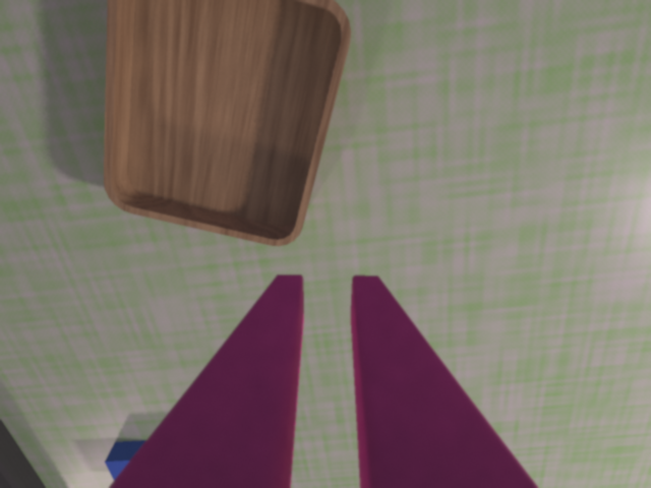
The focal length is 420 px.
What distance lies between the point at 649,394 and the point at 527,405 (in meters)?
0.070

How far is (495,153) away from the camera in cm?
18.6

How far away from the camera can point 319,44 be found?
0.164m

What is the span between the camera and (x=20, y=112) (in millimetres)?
179

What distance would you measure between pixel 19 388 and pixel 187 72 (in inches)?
8.50

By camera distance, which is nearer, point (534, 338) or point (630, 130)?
point (630, 130)

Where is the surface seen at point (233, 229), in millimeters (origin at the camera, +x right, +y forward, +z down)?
(-40, 185, -6)

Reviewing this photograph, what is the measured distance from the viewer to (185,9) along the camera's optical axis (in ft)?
0.522

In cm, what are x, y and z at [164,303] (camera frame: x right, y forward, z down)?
(-8.5, 22.3, 3.1)

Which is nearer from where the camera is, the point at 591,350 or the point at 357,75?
the point at 357,75

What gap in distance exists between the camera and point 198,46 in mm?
165

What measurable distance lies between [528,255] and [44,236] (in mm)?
237

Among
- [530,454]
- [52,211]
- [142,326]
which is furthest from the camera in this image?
[530,454]

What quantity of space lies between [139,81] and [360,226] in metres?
0.112

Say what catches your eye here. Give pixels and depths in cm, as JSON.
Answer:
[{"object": "tray", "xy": [221, 110], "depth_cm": 17.5}]

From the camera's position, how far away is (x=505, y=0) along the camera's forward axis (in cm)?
15.9

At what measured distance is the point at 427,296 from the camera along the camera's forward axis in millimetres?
220

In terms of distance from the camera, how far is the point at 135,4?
0.158m
